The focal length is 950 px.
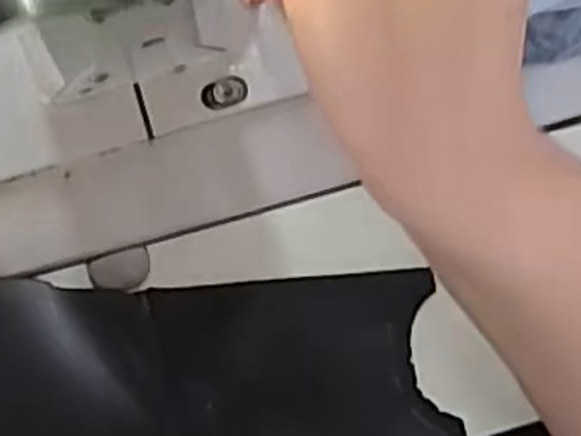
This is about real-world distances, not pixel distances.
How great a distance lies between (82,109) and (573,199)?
8.44 inches

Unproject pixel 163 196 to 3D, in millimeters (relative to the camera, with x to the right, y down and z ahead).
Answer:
(-53, -9, 393)

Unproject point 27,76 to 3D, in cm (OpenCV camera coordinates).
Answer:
(-10.5, -5.6, 37.9)

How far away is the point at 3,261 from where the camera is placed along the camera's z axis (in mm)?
386

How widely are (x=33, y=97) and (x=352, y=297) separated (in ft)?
0.500

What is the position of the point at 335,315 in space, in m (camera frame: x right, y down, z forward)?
(0.018, 0.040, 0.389)

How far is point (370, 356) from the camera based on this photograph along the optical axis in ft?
1.267

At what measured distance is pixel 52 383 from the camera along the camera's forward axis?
37.5 centimetres

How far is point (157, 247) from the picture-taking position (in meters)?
0.393

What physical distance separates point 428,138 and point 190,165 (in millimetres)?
186

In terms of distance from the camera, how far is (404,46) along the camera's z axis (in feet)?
0.690

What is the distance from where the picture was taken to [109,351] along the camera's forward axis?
1.241 ft

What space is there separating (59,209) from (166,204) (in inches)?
1.74

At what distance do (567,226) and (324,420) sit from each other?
170 millimetres

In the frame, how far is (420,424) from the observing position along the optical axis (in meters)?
0.380

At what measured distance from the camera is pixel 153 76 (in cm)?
38.2

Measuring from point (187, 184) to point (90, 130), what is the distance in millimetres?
45

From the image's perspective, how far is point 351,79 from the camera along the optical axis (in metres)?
0.216
